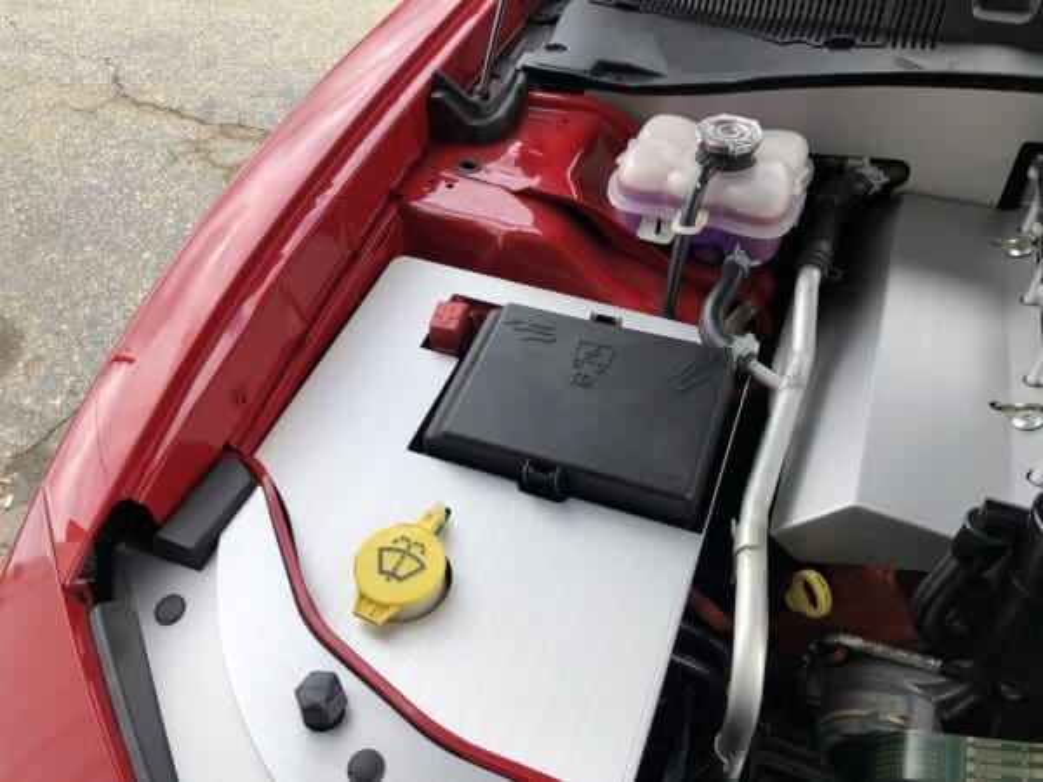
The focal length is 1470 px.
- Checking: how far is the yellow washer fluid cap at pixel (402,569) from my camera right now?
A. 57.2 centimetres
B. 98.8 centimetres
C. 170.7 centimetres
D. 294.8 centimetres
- B.
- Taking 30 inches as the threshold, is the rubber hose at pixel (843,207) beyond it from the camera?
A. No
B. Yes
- B.
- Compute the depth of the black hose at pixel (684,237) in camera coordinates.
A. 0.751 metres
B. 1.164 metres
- B.
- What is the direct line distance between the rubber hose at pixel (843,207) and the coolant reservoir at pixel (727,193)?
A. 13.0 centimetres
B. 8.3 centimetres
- A.
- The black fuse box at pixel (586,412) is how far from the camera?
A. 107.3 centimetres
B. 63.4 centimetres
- A.
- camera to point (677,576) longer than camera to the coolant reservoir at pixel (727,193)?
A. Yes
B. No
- B.
